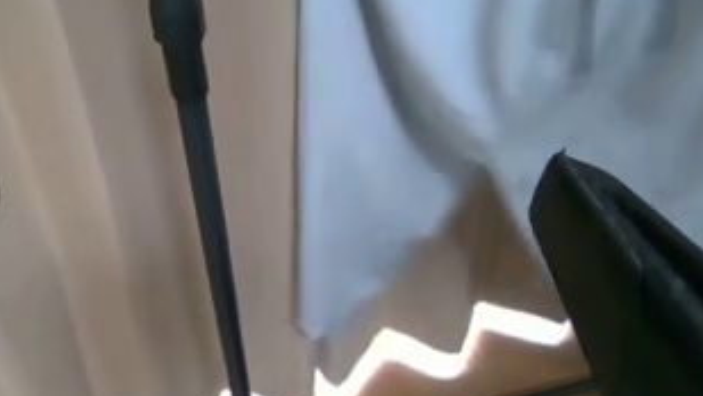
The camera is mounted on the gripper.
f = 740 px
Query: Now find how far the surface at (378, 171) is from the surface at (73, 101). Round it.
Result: 32 cm
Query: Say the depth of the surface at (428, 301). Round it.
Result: 117 cm
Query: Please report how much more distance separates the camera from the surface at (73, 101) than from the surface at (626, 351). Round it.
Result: 51 cm
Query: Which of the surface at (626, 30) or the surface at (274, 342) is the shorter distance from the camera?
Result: the surface at (626, 30)
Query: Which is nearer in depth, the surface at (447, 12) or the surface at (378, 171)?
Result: the surface at (447, 12)
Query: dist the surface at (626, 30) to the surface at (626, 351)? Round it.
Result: 43 cm
